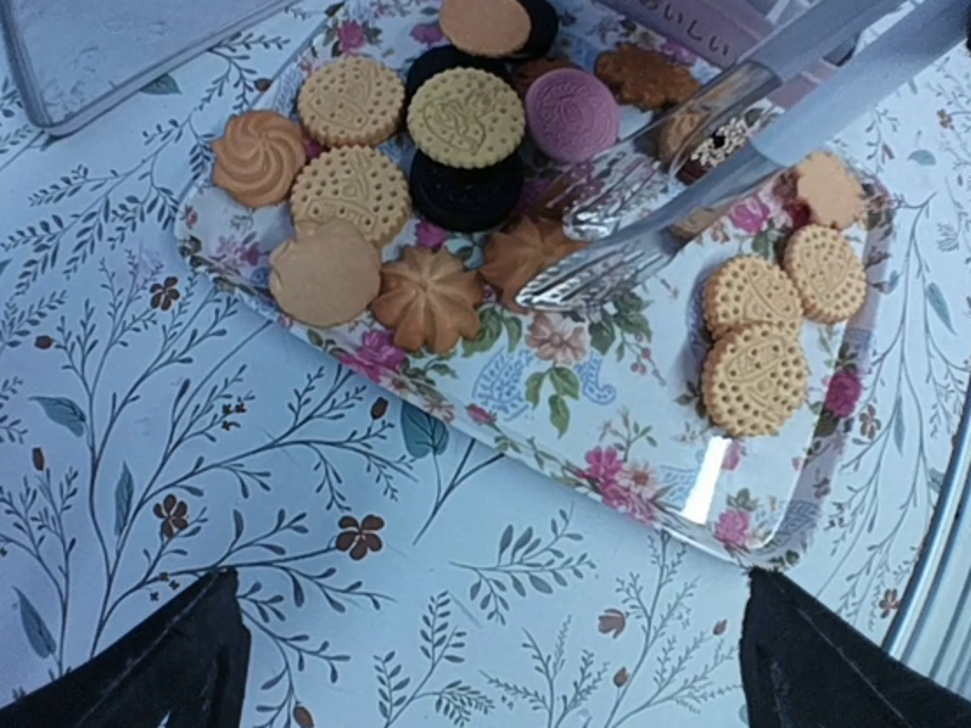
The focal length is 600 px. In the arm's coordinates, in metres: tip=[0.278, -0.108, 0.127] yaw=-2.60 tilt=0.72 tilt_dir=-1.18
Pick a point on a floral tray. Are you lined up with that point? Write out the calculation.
Floral tray: pixel (592, 401)
Spot straight below the gripper: (450, 534)
Error right in the picture ≈ 0.055 m
Error up in the picture ≈ 0.051 m
Picture right, in the arm's axes = (cos(yaw), sin(yaw)) = (cos(-2.60), sin(-2.60)) = (-0.857, -0.516)
Picture up, in the arm's axes = (-sin(yaw), cos(yaw)) = (0.516, -0.857)
Move = error right * picture right + error up * picture up = 0.055 * (-0.857, -0.516) + 0.051 * (0.516, -0.857) = (-0.021, -0.072) m
New position = tip + move = (0.278, -0.108) + (-0.021, -0.072) = (0.257, -0.180) m
Distance to move = sqrt((-0.021)^2 + (-0.072)^2) = 0.075 m
Lined up (within 0.02 m)? 0.075 >= 0.02, so no
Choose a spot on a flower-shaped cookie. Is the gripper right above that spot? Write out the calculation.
Flower-shaped cookie: pixel (429, 300)
Spot straight below the gripper: (450, 534)
Error right in the picture ≈ -0.010 m
Error up in the picture ≈ 0.086 m
Picture right, in the arm's axes = (cos(yaw), sin(yaw)) = (cos(-2.60), sin(-2.60)) = (-0.857, -0.516)
Picture up, in the arm's axes = (-sin(yaw), cos(yaw)) = (0.516, -0.857)
Move = error right * picture right + error up * picture up = -0.010 * (-0.857, -0.516) + 0.086 * (0.516, -0.857) = (0.053, -0.069) m
New position = tip + move = (0.278, -0.108) + (0.053, -0.069) = (0.331, -0.177) m
Distance to move = sqrt(0.053^2 + (-0.069)^2) = 0.087 m
Lined up (within 0.02 m)? 0.087 >= 0.02, so no
